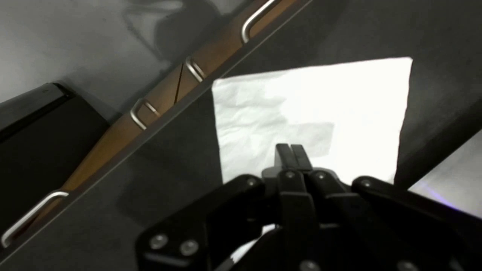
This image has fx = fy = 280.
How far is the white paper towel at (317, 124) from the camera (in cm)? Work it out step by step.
Real span ≈ 14.9 cm
Edges: (216, 132), (403, 119)
Span in pixels = √((403 - 216)² + (132 - 119)²) = 187 px
Depth = focal length × real span / span in pixels = 280 × 14.9 / 187 = 22.3 cm
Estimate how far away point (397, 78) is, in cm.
20.7
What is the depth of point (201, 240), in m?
0.09
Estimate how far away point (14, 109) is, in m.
0.67
